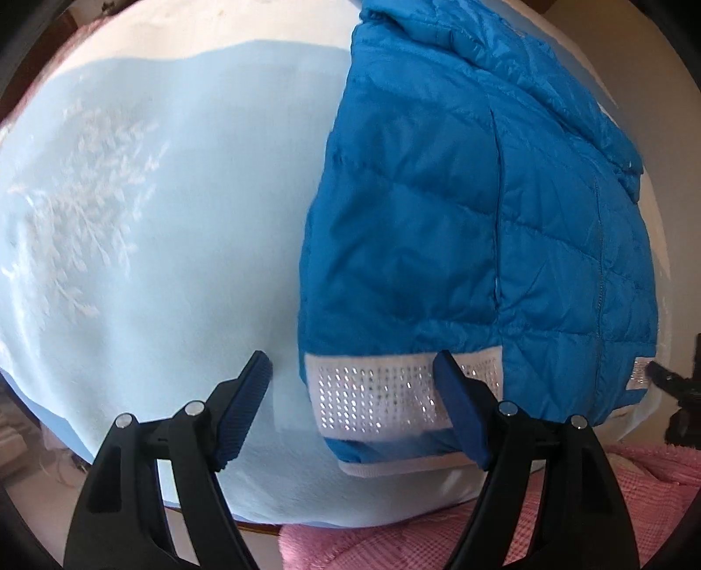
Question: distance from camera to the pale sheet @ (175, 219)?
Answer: roughly 11.0 centimetres

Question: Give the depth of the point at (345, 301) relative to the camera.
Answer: roughly 11.0 centimetres

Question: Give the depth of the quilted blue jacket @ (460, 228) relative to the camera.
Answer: roughly 12.4 centimetres

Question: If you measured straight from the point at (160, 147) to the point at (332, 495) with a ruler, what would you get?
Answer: roughly 21.7 centimetres

